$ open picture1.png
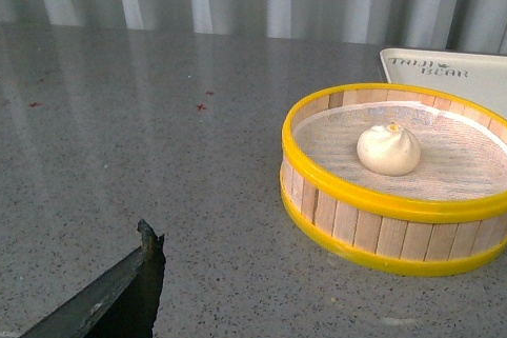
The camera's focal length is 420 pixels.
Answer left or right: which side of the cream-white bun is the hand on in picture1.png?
Left.
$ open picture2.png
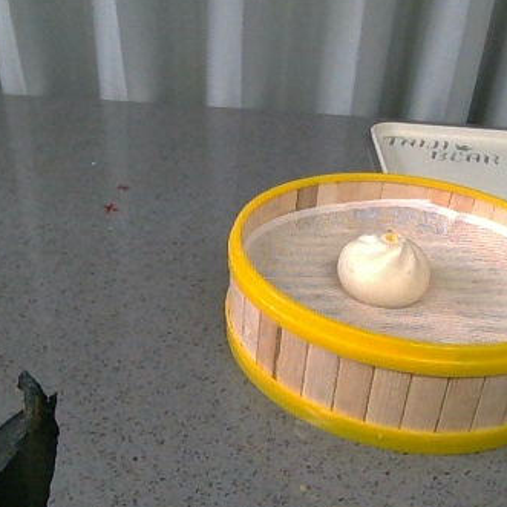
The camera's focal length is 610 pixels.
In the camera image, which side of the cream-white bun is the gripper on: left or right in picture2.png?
Left.
